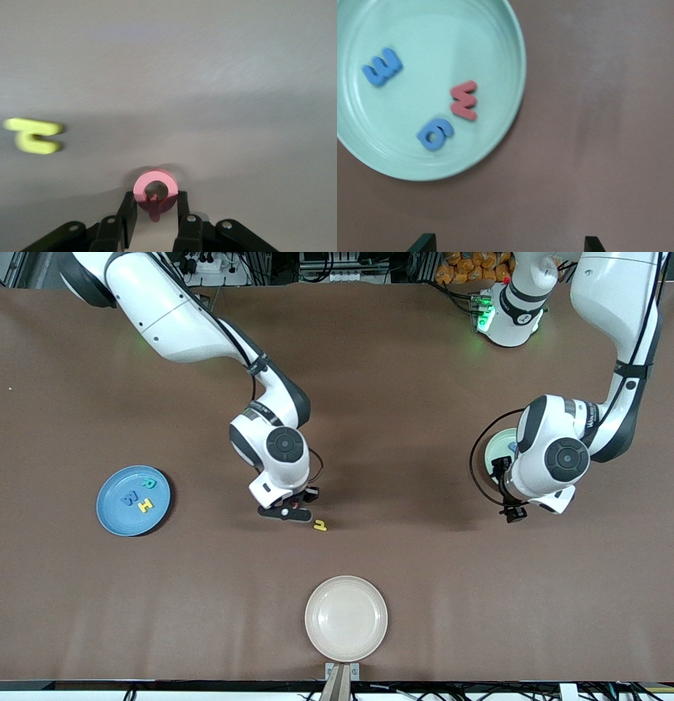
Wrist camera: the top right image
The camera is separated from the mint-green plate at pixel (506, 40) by 23 centimetres.
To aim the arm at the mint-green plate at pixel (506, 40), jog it 1 centimetre left and 16 centimetres up.
